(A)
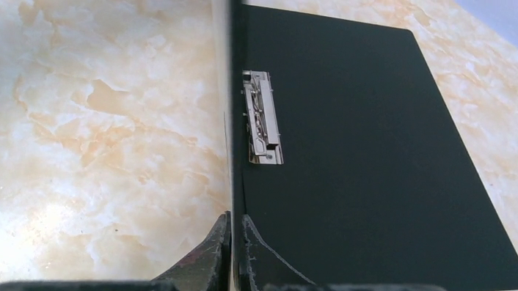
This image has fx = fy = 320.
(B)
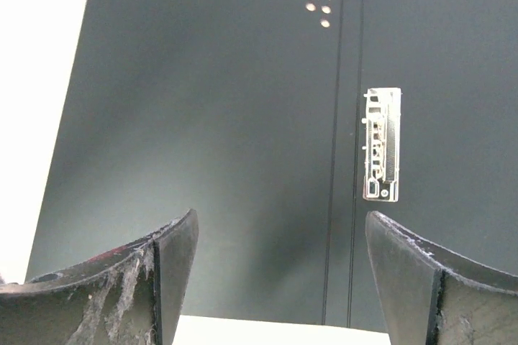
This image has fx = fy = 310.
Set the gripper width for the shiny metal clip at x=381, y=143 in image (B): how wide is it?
2.9 cm
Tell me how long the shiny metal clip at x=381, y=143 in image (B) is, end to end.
9.8 cm
